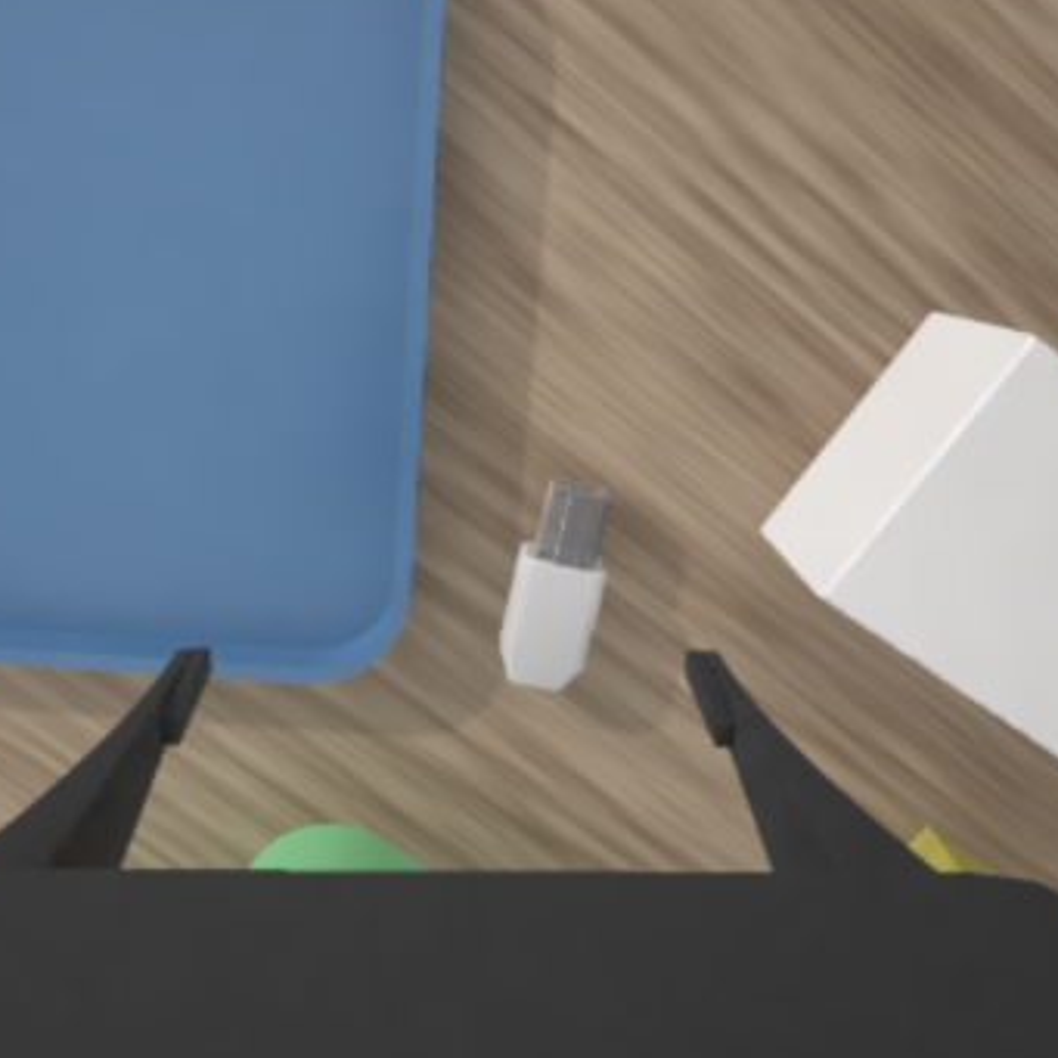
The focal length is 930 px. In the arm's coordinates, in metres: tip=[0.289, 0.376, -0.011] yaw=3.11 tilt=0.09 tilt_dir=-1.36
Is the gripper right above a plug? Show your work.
Plug: pixel (556, 587)
Spot straight below the gripper: (454, 537)
Offset right in the image ≈ 0.019 m
Offset up in the image ≈ -0.005 m
Image right, in the arm's axes = (cos(yaw), sin(yaw)) = (cos(3.11), sin(3.11)) = (-1.000, 0.032)
Image up, in the arm's axes = (-sin(yaw), cos(yaw)) = (-0.032, -1.000)
Move = offset right × image right + offset up × image up = 0.019 × (-1.000, 0.032) + (-0.005) × (-0.032, -1.000) = (-0.019, 0.006) m
New position = tip + move = (0.289, 0.376) + (-0.019, 0.006) = (0.270, 0.382) m
Length of the move = √((-0.019)² + 0.006²) = 0.01992 m
Lined up (within 0.02 m)? 0.01992 < 0.02, so yes
